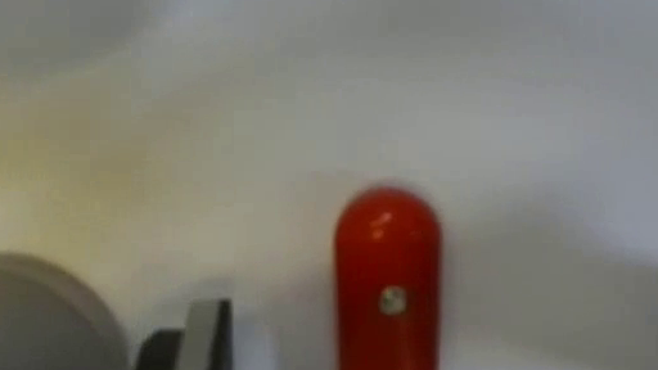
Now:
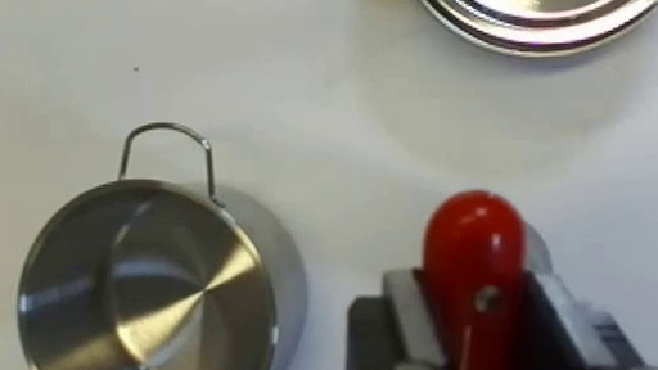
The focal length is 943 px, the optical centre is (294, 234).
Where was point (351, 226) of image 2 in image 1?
out of view
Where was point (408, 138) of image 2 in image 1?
out of view
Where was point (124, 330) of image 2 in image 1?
out of view
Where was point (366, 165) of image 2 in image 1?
out of view
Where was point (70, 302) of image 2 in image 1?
out of view
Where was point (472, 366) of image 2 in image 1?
on the gripper
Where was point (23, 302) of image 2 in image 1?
out of view
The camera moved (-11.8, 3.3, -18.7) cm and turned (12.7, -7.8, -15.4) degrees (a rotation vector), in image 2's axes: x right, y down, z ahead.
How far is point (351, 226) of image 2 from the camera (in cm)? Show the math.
In image 1: out of view, so can't triangulate
Estimated depth ≈ 38.0 cm
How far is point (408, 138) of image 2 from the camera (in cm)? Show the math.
In image 1: out of view, so can't triangulate
Estimated depth ≈ 37.2 cm
